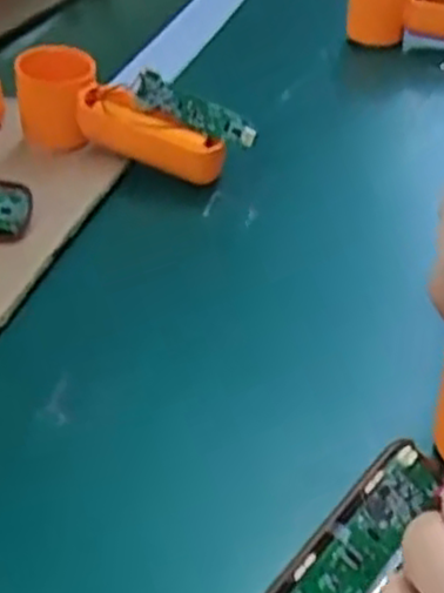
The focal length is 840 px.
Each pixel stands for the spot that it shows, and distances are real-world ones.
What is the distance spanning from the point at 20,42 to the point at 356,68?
0.275m

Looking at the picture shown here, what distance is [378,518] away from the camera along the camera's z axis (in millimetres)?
262

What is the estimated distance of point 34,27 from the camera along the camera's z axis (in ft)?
2.345

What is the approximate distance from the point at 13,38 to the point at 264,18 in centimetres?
20.5

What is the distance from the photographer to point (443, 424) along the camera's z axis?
29.5cm

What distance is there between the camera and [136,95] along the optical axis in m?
0.472

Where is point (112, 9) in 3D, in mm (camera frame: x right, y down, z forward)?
(-108, -282, 839)

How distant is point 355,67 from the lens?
599 millimetres

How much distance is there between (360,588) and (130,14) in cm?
73.0

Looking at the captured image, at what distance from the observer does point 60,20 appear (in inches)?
30.15

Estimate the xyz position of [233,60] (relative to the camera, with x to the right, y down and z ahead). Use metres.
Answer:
(0.009, -0.177, 0.636)

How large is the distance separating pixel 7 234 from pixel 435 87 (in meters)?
0.313

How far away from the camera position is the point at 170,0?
94.3 cm

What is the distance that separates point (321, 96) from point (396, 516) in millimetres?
361

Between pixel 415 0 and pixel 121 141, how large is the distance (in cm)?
25.8

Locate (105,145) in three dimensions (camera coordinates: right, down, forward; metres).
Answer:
(-0.065, -0.084, 0.474)

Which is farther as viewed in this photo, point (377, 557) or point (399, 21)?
point (399, 21)

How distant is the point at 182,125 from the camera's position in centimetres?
46.0

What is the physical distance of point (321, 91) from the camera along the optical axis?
1.866 ft
